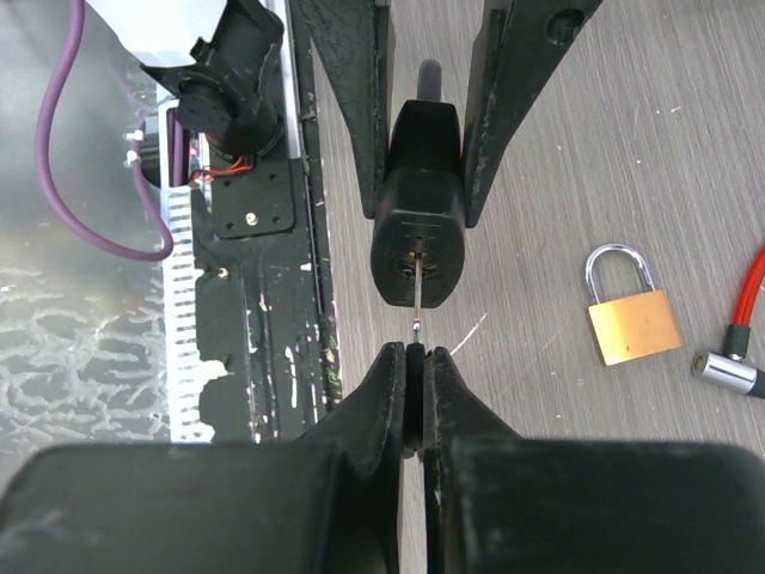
Input: What's the minimum gripper opening that fits around the brass padlock at 632,319?
Output: 6.3 centimetres.
Input: Next: overall length of the brass padlock at 632,319.
Output: 10.0 centimetres.
Input: Depth of the brass padlock at 632,319 from the viewer?
Output: 42.2 centimetres.
